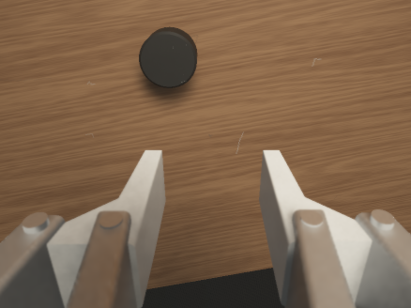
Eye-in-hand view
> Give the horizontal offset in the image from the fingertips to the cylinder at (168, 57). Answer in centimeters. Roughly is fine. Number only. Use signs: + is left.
3
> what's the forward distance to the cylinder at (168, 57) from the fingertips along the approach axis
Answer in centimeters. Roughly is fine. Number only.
11
